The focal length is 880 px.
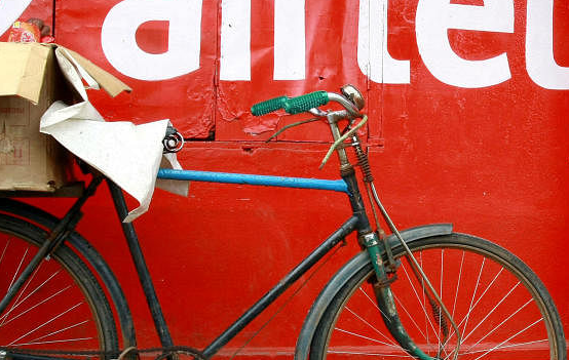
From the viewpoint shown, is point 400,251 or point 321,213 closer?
point 400,251

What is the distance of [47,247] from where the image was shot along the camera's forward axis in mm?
2956

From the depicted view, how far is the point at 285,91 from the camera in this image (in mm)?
3648

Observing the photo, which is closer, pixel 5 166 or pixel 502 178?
pixel 5 166

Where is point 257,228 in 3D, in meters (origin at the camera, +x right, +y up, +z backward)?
(-0.11, -0.20, -3.62)

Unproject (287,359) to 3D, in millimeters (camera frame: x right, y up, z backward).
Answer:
(15, -720, -3552)

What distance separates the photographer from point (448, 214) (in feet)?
11.9

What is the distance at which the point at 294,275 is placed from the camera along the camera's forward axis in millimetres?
3073

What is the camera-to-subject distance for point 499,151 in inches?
143

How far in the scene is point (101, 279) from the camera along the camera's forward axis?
2.97m

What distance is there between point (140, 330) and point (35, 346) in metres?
0.39

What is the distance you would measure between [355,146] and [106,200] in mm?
1120

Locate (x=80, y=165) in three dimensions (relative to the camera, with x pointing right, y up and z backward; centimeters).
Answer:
(-66, 5, -295)

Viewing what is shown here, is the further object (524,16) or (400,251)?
(524,16)

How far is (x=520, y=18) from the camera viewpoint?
3647 millimetres

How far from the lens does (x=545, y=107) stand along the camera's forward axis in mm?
3641

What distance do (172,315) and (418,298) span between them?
3.27 feet

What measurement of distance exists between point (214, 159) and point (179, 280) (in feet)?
1.66

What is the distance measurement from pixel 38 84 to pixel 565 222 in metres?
2.19

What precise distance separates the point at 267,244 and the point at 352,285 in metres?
0.70

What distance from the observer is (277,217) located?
142 inches
